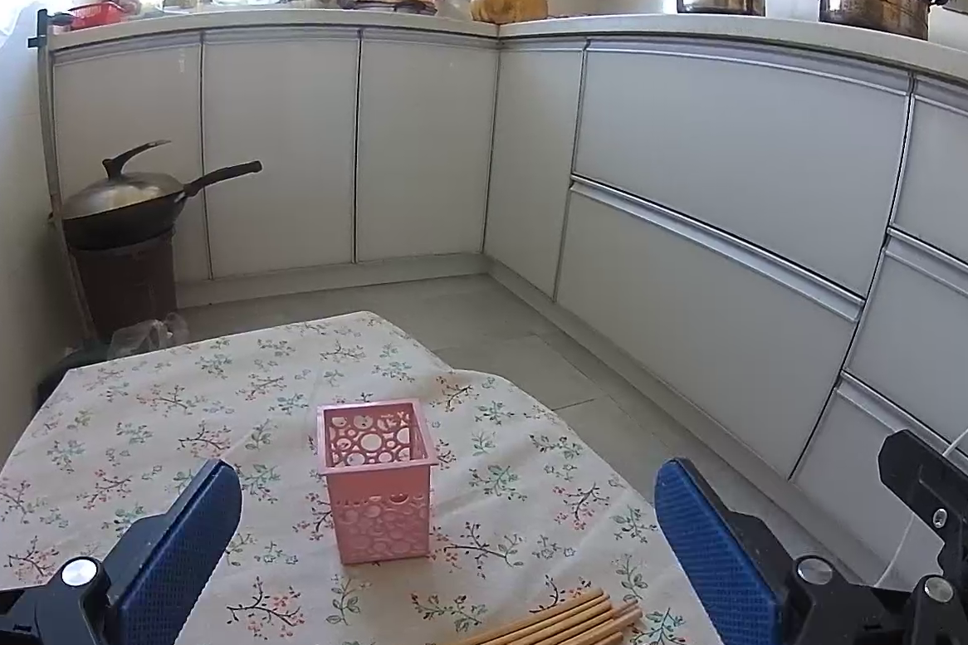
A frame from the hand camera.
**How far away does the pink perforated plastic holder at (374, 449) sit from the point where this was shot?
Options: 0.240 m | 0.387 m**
0.387 m

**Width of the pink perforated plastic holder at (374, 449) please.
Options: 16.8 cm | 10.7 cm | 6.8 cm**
6.8 cm

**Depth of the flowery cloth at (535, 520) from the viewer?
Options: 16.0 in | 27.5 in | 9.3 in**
16.0 in

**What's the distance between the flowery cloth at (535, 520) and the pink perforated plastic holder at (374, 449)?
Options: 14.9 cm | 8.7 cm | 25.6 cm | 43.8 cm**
14.9 cm

